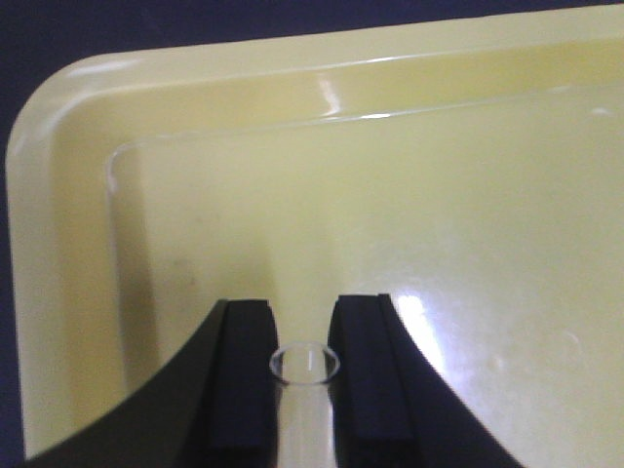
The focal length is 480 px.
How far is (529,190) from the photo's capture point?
0.723 feet

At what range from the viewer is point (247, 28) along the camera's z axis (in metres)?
0.222

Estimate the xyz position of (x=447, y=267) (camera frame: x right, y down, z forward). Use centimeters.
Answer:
(6.4, 2.4, 21.2)

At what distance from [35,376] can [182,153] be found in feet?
0.330

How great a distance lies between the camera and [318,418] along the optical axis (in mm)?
119

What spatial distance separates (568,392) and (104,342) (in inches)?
7.50

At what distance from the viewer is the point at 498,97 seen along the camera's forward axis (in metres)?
0.221

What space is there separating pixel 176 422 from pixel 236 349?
0.025 meters

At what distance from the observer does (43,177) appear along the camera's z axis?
0.559ft

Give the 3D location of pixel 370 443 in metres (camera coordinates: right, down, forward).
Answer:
(0.010, 0.033, 0.069)

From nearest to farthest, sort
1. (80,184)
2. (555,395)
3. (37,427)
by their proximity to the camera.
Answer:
(37,427), (80,184), (555,395)

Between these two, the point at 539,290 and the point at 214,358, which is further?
the point at 539,290

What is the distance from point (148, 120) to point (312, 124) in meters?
0.070

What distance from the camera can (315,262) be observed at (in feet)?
0.684

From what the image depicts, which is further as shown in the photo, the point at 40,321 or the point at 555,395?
the point at 555,395

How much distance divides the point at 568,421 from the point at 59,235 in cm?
21.6

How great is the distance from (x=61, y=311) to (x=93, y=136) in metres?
0.066

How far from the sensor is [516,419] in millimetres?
204

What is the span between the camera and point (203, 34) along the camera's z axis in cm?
22.0

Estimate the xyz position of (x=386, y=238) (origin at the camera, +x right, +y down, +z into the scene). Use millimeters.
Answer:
(37, 11, 213)

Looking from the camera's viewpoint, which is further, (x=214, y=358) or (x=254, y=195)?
(x=254, y=195)

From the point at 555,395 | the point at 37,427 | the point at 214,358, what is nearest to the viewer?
the point at 214,358

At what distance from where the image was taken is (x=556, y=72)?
8.36 inches
